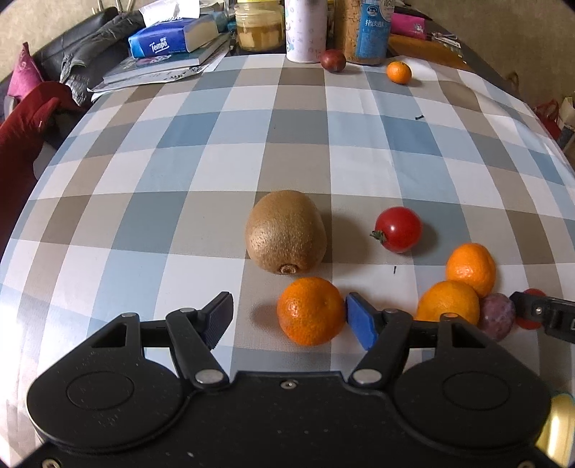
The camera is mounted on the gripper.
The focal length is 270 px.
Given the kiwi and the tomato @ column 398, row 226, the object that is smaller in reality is the tomato.
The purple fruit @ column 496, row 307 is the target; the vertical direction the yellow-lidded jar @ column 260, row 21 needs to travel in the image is down.
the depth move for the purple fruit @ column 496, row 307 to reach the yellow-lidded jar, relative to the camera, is farther
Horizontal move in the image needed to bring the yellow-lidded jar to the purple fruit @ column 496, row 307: right.
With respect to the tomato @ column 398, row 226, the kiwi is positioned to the left in the frame.
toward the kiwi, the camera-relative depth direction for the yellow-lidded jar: closer
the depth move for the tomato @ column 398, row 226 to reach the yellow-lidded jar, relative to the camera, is farther
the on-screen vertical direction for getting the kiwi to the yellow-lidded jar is up
